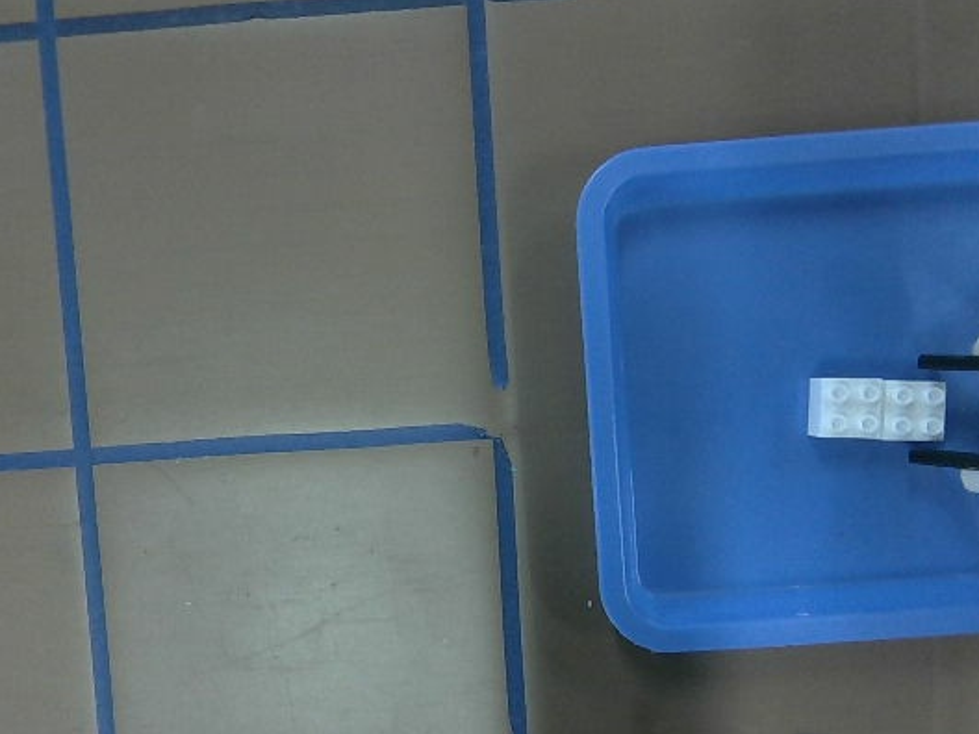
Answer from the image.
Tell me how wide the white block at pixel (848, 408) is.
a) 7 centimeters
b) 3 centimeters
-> b
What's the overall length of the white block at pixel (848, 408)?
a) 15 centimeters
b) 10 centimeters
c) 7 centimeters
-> c
